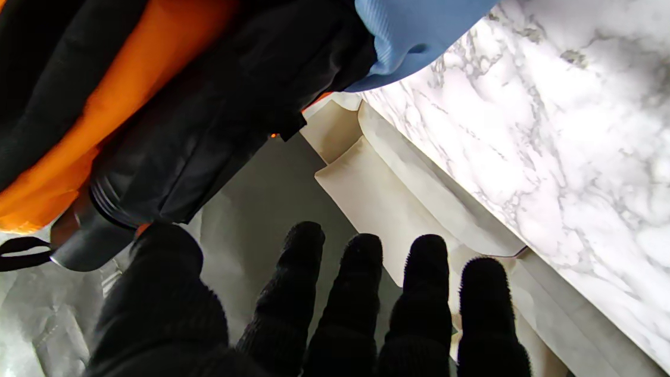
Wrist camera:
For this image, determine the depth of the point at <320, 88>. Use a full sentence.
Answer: By my estimate, the point at <320, 88> is 13.3 cm from the camera.
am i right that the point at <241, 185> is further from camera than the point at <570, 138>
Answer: yes
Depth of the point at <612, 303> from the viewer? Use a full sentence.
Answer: In this image, the depth of the point at <612, 303> is roughly 32.1 cm.
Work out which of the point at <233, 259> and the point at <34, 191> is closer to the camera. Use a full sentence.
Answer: Comparing the point at <233, 259> with the point at <34, 191>, the nearer to the camera is the point at <34, 191>.
